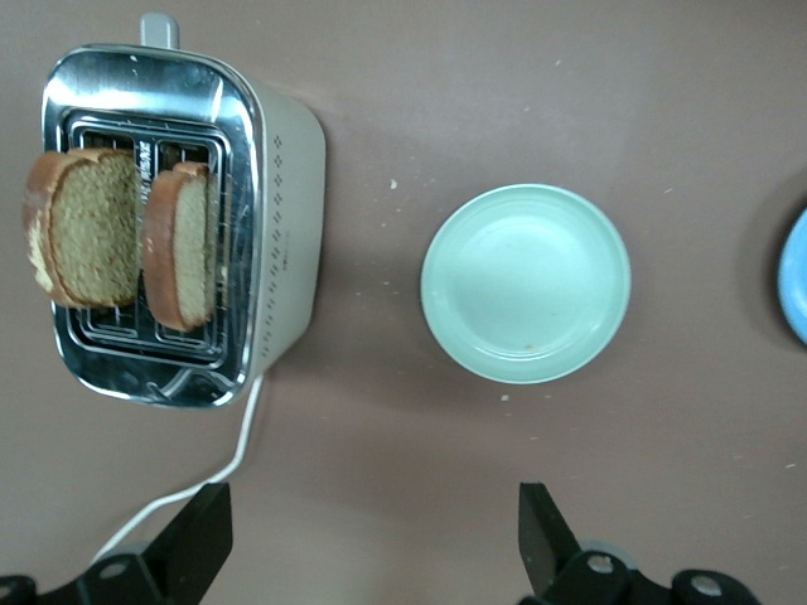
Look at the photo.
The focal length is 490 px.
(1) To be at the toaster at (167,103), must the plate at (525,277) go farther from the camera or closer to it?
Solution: Closer.
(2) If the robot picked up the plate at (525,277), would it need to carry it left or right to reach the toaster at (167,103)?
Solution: Left.
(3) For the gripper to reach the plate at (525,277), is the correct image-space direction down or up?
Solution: Up.
